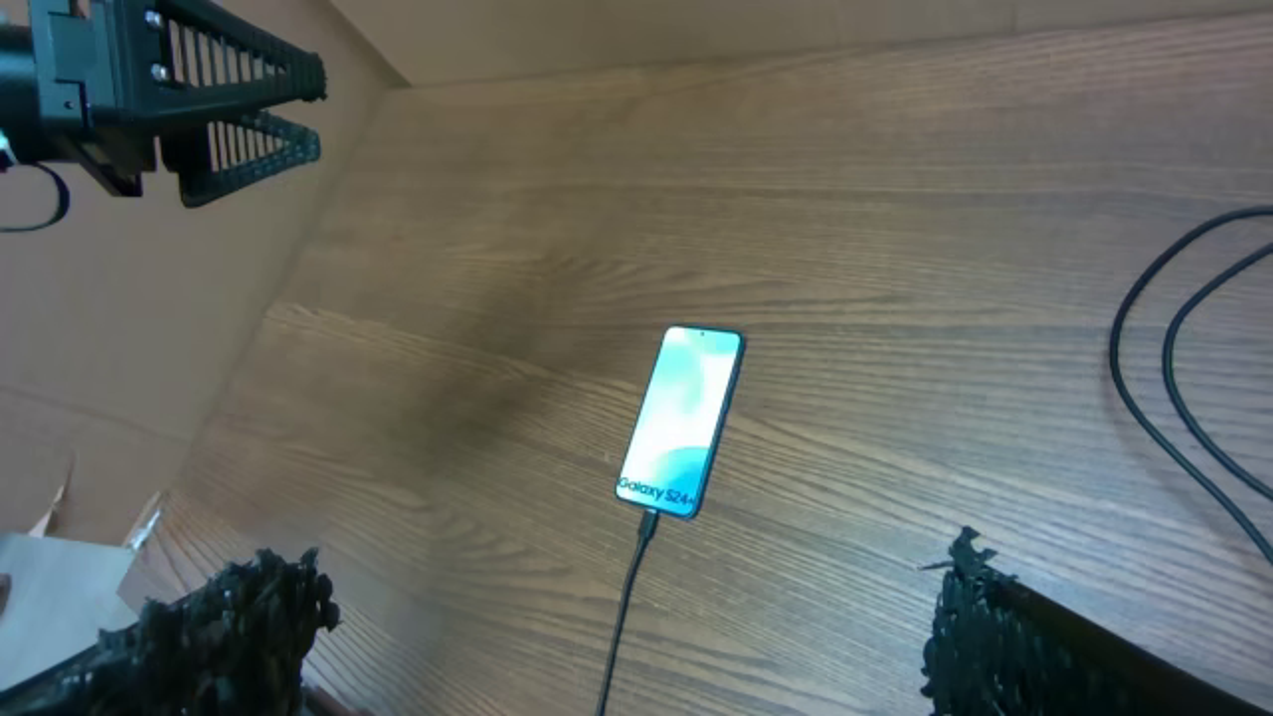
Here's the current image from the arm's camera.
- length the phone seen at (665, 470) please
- 6.2 inches
